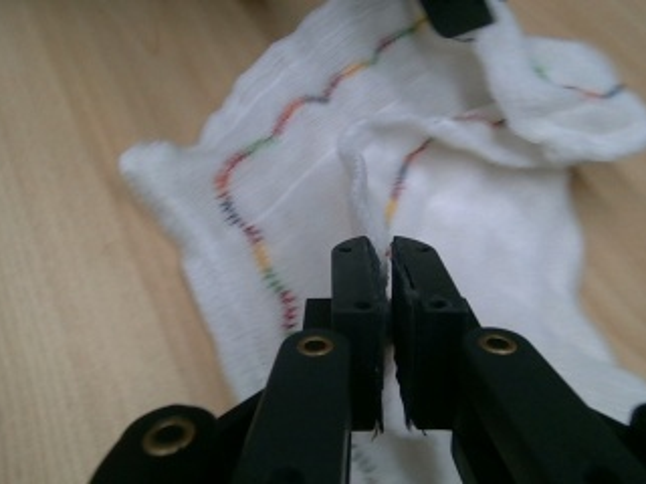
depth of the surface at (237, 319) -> About 14 cm
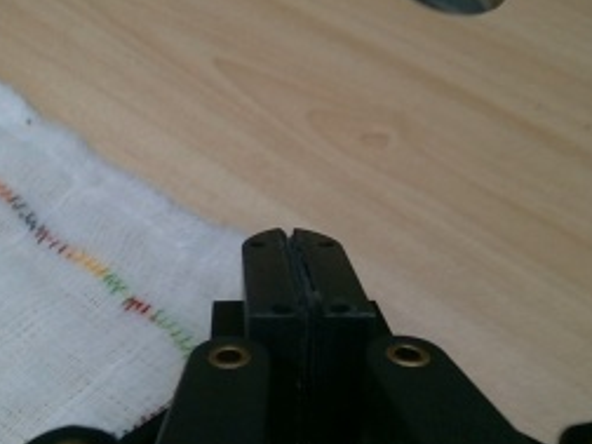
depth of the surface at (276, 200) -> About 15 cm
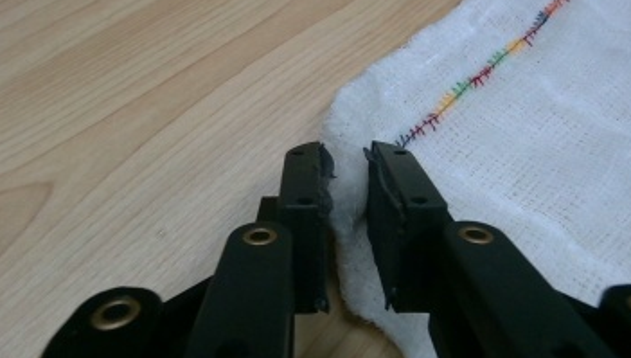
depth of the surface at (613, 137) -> About 13 cm
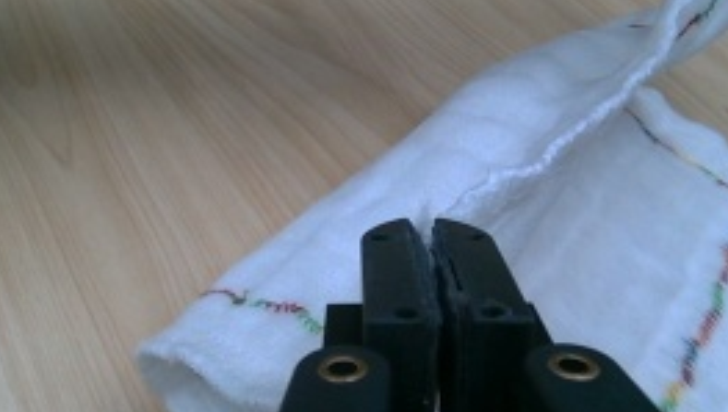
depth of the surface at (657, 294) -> About 23 cm
